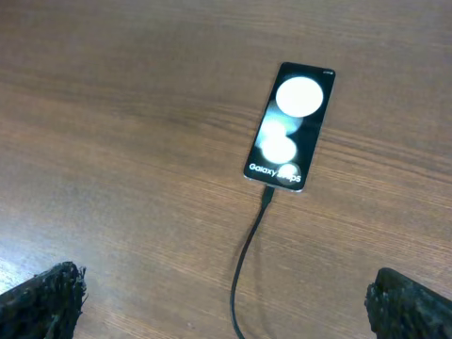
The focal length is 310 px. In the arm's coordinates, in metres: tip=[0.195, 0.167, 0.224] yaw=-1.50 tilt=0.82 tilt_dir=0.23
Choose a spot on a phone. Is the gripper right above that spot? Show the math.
Phone: pixel (281, 155)
Where the gripper would land: (268, 288)
Offset right in the picture ≈ 0.020 m
Offset up in the picture ≈ 0.144 m
Picture right, in the arm's axes = (cos(yaw), sin(yaw)) = (cos(-1.50), sin(-1.50)) = (0.071, -0.997)
Picture up, in the arm's axes = (-sin(yaw), cos(yaw)) = (0.997, 0.071)
Move = offset right × picture right + offset up × picture up = 0.020 × (0.071, -0.997) + 0.144 × (0.997, 0.071) = (0.145, -0.010) m
Target = tip + move = (0.195, 0.167) + (0.145, -0.010) = (0.340, 0.157) m
Length of the move = √(0.145² + (-0.010)²) = 0.145 m
Lined up (within 0.02 m)? 0.145 ≥ 0.02, so no
